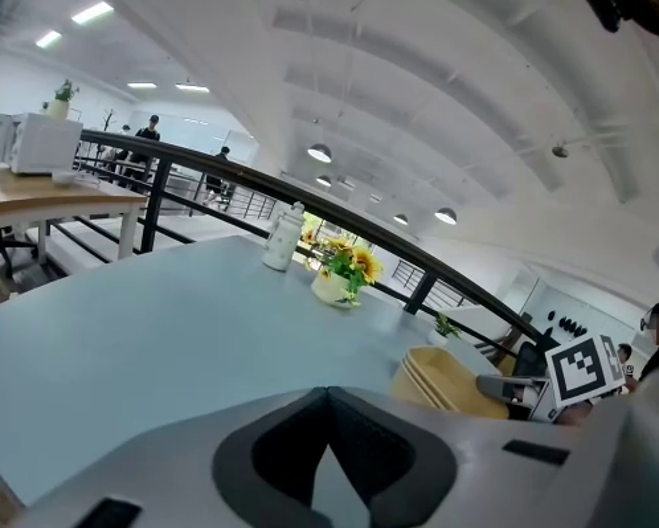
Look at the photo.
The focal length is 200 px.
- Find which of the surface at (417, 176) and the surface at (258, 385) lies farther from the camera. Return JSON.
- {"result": "surface at (417, 176)"}
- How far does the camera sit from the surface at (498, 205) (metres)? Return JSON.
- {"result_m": 3.89}
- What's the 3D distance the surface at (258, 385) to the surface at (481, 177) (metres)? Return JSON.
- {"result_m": 5.38}
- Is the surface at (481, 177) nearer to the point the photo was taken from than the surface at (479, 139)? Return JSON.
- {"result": false}
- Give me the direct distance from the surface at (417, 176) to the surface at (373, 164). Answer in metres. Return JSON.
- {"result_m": 1.24}
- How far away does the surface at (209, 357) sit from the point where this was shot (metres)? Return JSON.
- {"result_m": 0.19}
